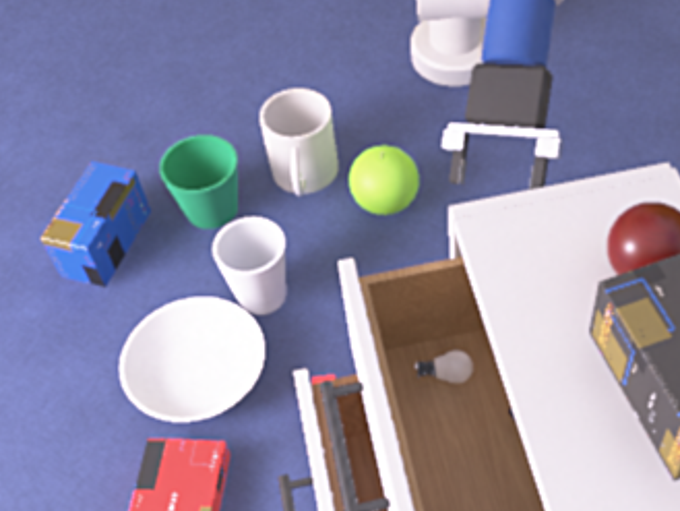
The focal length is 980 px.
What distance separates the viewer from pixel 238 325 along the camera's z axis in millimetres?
1115

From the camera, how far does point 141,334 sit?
1111 millimetres

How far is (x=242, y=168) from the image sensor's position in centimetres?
128.9

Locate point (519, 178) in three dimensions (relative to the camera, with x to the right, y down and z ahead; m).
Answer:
(0.228, -0.097, 1.235)

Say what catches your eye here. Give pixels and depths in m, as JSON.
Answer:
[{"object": "bowl", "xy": [191, 358], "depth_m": 1.114}, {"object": "cup", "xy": [199, 172], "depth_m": 1.245}]

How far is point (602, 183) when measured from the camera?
2.638 ft

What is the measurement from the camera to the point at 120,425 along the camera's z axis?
107.6 cm

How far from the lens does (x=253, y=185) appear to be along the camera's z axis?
1.270m

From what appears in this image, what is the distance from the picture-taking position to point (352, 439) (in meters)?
1.019

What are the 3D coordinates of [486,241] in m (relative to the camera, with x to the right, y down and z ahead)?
(0.117, -0.012, 0.780)

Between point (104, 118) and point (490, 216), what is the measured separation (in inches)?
29.17

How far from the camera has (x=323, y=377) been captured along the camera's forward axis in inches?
41.63
